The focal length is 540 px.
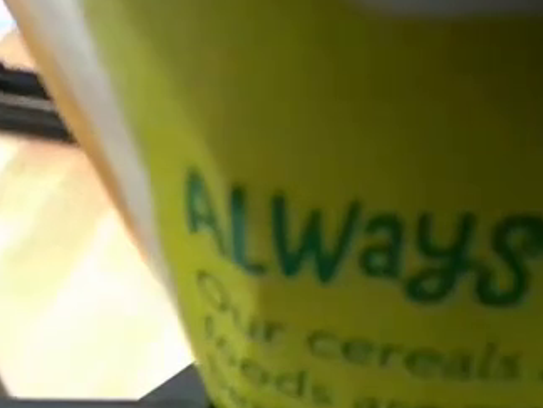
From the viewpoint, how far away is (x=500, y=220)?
1.64 inches

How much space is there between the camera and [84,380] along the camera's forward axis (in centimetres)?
29.2

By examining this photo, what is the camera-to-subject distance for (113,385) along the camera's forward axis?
291 mm

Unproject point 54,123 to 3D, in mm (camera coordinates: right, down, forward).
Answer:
(-172, -65, 447)

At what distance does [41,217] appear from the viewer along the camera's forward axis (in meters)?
0.385

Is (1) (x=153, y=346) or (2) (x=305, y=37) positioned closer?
(2) (x=305, y=37)

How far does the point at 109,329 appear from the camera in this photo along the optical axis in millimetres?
316

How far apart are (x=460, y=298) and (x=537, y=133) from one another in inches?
0.57

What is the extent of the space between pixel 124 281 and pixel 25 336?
6.2 centimetres

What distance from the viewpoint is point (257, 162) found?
4.5 cm

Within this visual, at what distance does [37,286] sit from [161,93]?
32.6 cm

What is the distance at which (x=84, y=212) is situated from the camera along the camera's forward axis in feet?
1.285

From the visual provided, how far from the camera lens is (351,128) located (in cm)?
4.2

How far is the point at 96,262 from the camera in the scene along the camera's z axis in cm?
35.6

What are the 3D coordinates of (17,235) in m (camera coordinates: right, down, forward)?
(-0.166, 0.021, 0.371)

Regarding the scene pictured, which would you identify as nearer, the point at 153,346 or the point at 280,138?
the point at 280,138

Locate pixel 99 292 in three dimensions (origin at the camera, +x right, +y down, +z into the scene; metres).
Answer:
(-0.103, 0.053, 0.337)

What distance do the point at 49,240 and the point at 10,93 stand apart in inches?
7.33
